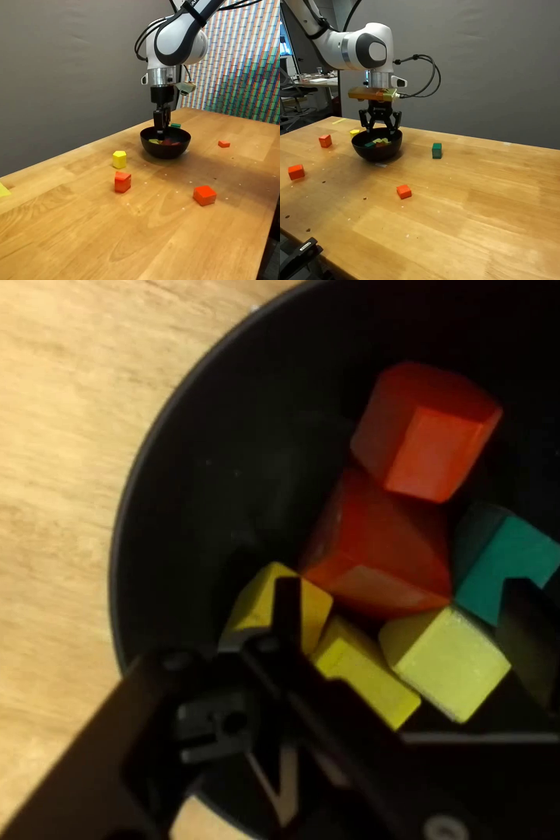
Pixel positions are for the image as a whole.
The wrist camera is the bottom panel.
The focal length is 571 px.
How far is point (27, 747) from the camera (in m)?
0.216
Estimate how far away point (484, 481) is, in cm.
19.7
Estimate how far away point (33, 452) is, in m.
0.190
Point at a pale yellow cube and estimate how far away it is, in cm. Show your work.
Position in the image: (450, 661)
Edges: (412, 688), (470, 621)
Size in pixels = √((470 − 412)² + (688 − 621)²) = 89 px
True size ≈ 2.8 cm
Depth = focal length × true size ÷ size in pixels = 571 × 2.8 ÷ 89 = 18.0 cm
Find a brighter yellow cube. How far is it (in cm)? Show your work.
Position in the image: (364, 672)
Edges: (321, 638), (415, 709)
Size in pixels = √((415 − 321)² + (709 − 638)²) = 118 px
True size ≈ 3.8 cm
Depth = focal length × true size ÷ size in pixels = 571 × 3.8 ÷ 118 = 18.4 cm
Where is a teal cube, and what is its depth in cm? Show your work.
Position in the image: (508, 560)
Edges: (464, 610), (525, 520)
Size in pixels = √((525 − 464)² + (610 − 520)²) = 109 px
True size ≈ 3.2 cm
Depth = focal length × true size ÷ size in pixels = 571 × 3.2 ÷ 109 = 16.8 cm
